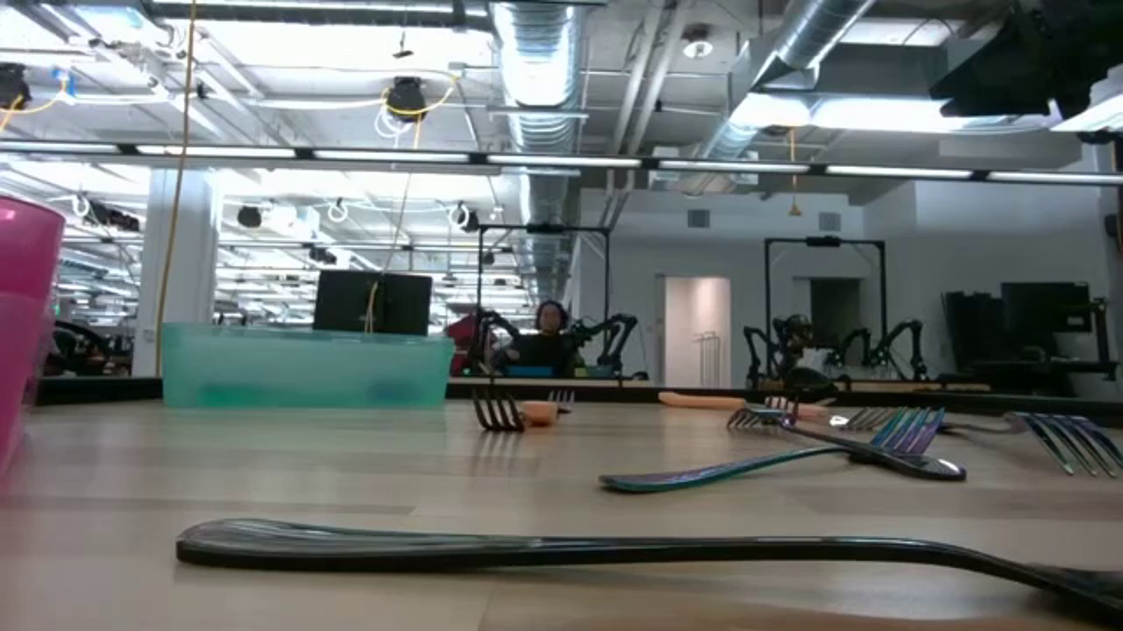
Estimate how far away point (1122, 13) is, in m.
0.401
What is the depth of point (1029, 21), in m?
0.411
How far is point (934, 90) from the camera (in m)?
0.476
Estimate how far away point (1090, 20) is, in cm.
36.6
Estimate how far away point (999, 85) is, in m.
0.442
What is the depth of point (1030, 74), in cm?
41.9
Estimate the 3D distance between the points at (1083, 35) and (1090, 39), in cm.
1.9
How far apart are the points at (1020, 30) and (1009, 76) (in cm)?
3.1
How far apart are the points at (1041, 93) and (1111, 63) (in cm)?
5.3
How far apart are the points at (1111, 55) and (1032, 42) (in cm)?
6.4
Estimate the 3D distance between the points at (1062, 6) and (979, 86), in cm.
7.8
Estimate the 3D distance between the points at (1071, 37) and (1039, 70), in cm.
4.1
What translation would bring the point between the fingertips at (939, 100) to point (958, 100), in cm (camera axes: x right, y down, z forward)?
2.4, -0.4, 1.0
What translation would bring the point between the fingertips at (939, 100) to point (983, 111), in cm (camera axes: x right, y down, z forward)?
3.8, 0.9, -0.1
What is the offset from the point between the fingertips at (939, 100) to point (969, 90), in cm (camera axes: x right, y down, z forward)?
-0.4, 0.7, -4.2
